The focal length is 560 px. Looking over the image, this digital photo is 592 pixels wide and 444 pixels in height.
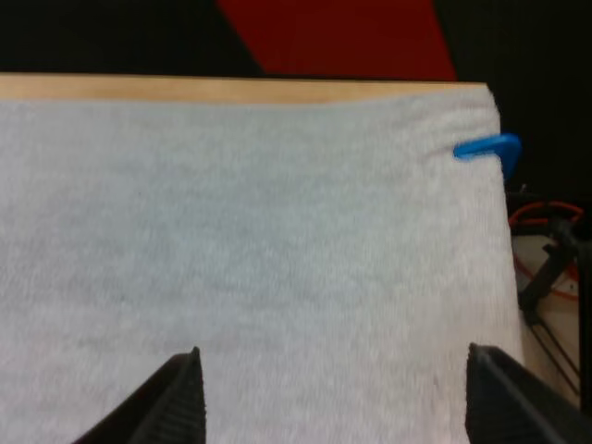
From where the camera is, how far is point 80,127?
0.518 metres

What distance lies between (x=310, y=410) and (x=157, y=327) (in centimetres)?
12.9

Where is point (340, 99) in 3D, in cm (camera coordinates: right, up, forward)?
(3.5, 12.1, 52.0)

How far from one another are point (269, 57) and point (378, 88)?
497 millimetres

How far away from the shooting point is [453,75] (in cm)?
96.2

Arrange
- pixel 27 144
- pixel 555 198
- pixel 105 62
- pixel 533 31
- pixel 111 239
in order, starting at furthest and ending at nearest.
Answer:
pixel 555 198 → pixel 105 62 → pixel 533 31 → pixel 27 144 → pixel 111 239

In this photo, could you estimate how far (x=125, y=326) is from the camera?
424mm

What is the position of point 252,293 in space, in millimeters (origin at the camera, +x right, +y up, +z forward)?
(-38, -48, 431)

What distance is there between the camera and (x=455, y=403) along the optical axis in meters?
0.388

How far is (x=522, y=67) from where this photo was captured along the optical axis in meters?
0.930

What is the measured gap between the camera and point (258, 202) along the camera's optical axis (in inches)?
18.50

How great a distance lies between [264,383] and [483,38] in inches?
27.87

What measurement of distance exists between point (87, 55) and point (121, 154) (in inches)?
20.03

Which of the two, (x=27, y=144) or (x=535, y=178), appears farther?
(x=535, y=178)

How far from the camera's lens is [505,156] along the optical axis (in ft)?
1.601

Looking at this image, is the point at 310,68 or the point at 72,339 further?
the point at 310,68

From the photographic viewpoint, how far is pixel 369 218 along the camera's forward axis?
45.8 cm

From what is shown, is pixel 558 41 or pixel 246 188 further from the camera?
pixel 558 41

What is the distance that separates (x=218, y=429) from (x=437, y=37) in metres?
0.732

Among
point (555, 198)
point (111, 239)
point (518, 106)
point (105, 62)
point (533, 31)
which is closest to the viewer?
point (111, 239)

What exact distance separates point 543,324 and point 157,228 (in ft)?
2.847

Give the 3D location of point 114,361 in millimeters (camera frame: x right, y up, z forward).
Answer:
(-137, -95, 412)

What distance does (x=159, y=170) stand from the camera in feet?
1.606
